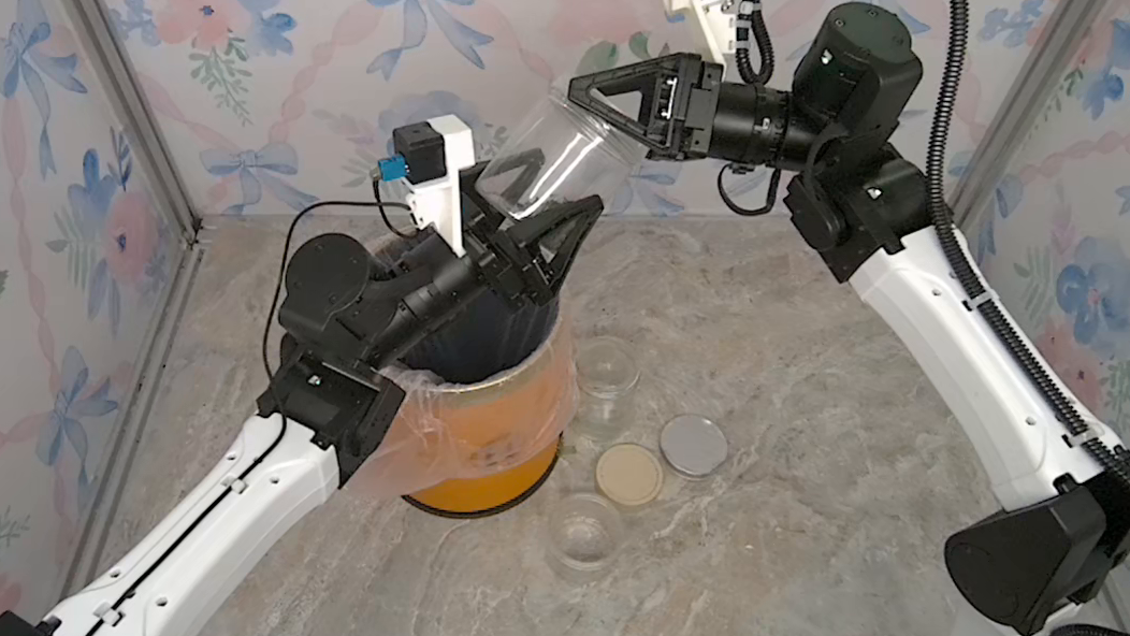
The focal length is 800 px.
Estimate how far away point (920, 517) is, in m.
0.94
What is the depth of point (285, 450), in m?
0.52
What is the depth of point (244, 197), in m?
1.24
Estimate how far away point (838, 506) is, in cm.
94.7
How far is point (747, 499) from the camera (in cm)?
95.5
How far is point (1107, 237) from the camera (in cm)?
95.4
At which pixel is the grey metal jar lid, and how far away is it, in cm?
(689, 445), 99.2 cm
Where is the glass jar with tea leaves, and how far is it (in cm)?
(606, 367), 93.7 cm
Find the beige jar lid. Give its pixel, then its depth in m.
(626, 474), 0.958 m
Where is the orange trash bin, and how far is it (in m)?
(497, 447), 0.822 m
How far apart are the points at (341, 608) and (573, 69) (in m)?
0.72
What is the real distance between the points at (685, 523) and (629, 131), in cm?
54.2
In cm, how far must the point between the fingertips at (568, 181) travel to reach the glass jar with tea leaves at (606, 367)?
37.2
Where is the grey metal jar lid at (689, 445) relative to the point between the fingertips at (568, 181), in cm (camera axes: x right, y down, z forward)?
16.9, 26.8, 38.2
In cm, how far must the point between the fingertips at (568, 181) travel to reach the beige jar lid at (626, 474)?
46.5
